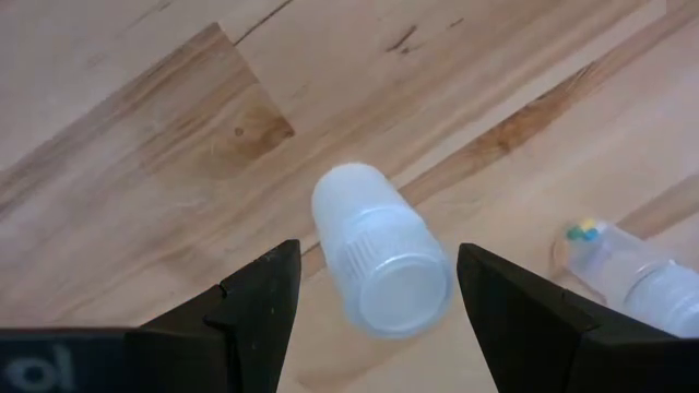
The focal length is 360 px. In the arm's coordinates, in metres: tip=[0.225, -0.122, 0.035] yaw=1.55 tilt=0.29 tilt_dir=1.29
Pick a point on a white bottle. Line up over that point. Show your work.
White bottle: pixel (647, 285)
Where the gripper would land: (384, 261)
Gap right in the picture ≈ 0.119 m
Gap up in the picture ≈ -0.033 m
Picture right, in the arm's axes = (cos(yaw), sin(yaw)) = (cos(1.55), sin(1.55)) = (0.021, 1.000)
Picture up, in the arm's axes = (-sin(yaw), cos(yaw)) = (-1.000, 0.021)
Move = gap right × picture right + gap up × picture up = 0.119 × (0.021, 1.000) + (-0.033) × (-1.000, 0.021) = (0.035, 0.118) m
New position = tip + move = (0.225, -0.122) + (0.035, 0.118) = (0.260, -0.004) m
Distance to move = √(0.035² + 0.118²) = 0.123 m
Lined up already (within 0.02 m)? 0.123 ≥ 0.02, so no
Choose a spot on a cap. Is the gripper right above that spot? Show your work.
Cap: pixel (387, 261)
Where the gripper would land: (384, 261)
Gap right in the picture ≈ -0.005 m
Gap up in the picture ≈ 0.011 m
Picture right, in the arm's axes = (cos(yaw), sin(yaw)) = (cos(1.55), sin(1.55)) = (0.021, 1.000)
Picture up, in the arm's axes = (-sin(yaw), cos(yaw)) = (-1.000, 0.021)
Move = gap right × picture right + gap up × picture up = -0.005 × (0.021, 1.000) + 0.011 × (-1.000, 0.021) = (-0.011, -0.005) m
New position = tip + move = (0.225, -0.122) + (-0.011, -0.005) = (0.214, -0.127) m
Distance to move = √((-0.011)² + (-0.005)²) = 0.012 m
Lined up (within 0.02 m)? 0.012 < 0.02, so yes
